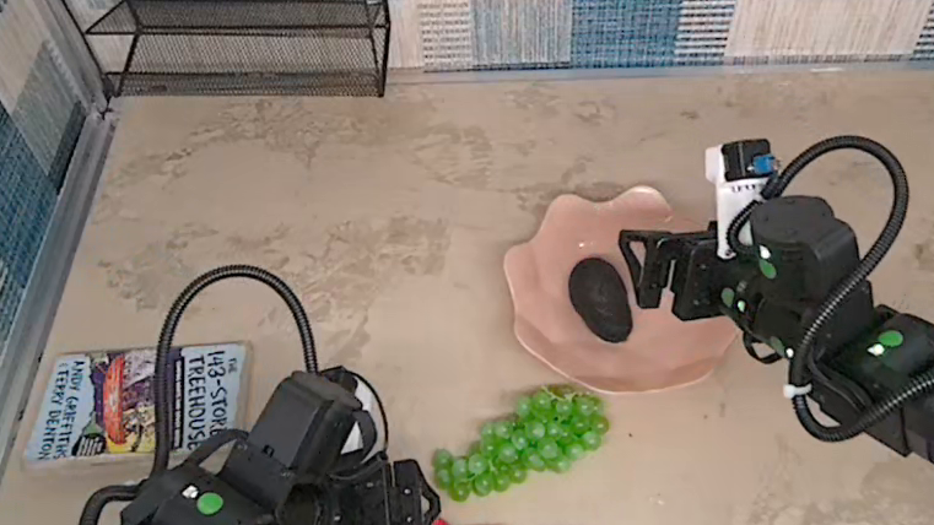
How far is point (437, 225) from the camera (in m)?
1.085
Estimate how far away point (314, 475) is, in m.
0.645
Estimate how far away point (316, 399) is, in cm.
62.8
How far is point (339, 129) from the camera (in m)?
1.186
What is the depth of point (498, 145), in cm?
116.1
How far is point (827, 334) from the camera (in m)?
0.632
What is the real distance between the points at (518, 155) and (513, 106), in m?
0.078
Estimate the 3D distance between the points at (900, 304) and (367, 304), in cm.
58.1
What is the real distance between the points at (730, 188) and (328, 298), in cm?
48.6
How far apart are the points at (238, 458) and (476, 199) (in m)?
0.531
